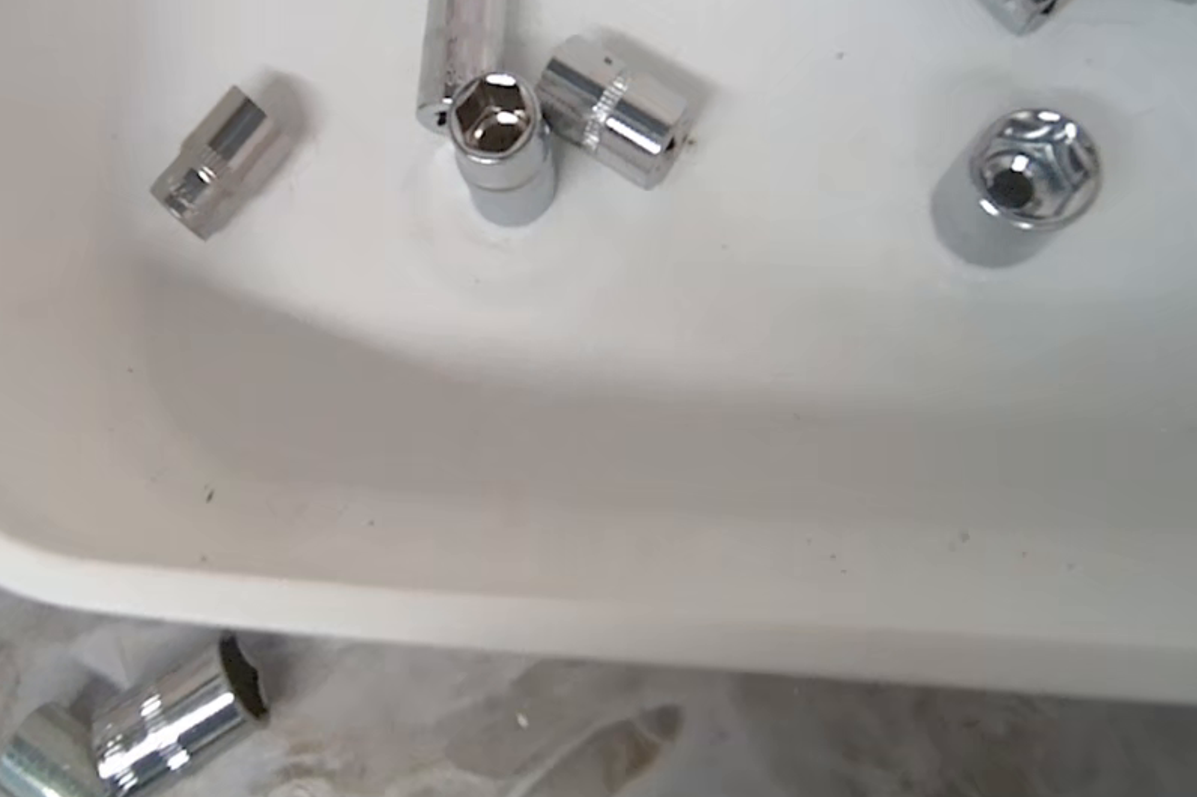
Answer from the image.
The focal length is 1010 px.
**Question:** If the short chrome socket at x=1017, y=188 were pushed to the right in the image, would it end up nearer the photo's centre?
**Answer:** no

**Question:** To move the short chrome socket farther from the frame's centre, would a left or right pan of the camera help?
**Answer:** left

